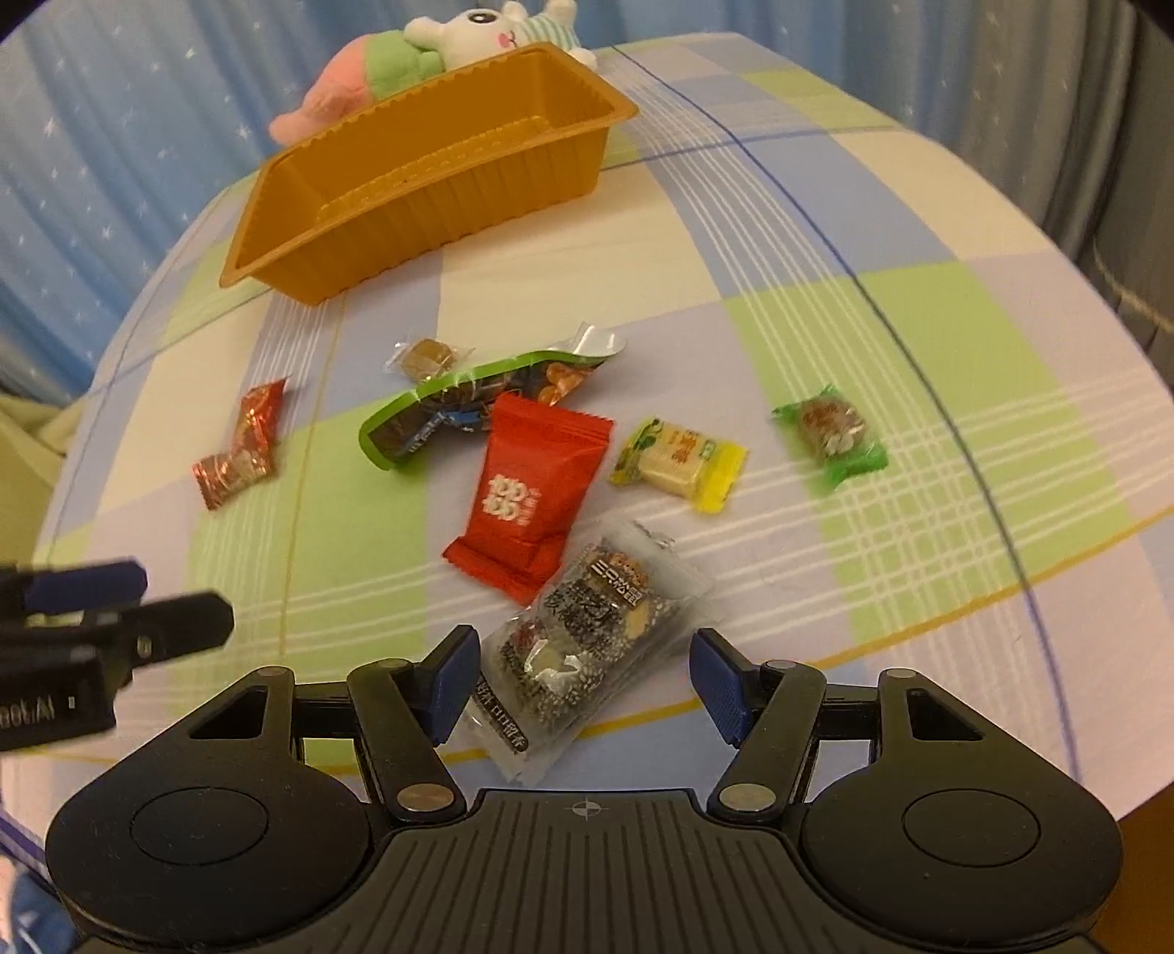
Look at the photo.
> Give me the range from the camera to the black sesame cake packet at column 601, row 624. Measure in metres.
0.159 metres.
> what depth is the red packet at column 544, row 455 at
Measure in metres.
0.185 metres.
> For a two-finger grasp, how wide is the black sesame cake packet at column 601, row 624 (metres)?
0.037 metres.
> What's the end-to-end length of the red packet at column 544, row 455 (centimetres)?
6.7 centimetres.
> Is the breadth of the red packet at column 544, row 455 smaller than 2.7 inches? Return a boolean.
True
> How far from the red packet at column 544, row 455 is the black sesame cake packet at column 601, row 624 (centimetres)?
6.1 centimetres.
